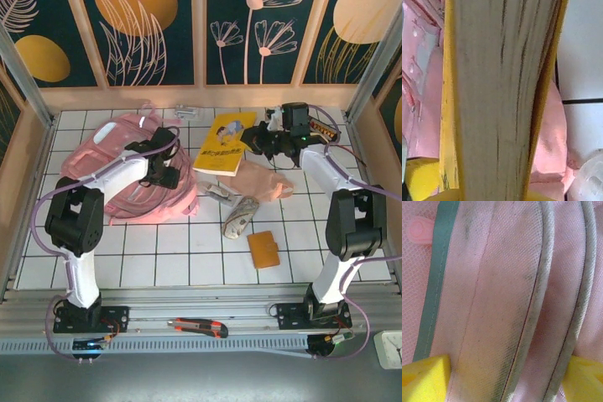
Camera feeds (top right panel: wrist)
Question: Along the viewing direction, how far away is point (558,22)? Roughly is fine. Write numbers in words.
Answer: six centimetres

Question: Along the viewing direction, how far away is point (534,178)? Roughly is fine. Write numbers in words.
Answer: twenty-nine centimetres

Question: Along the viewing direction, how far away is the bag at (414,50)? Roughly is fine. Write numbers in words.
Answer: forty-nine centimetres

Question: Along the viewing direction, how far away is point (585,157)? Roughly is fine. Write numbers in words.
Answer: thirty-one centimetres

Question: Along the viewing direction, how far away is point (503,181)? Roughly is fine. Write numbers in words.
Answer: six centimetres

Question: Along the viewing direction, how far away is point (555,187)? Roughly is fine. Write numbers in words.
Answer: thirty centimetres

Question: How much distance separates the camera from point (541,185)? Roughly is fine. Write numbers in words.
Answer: twenty-nine centimetres

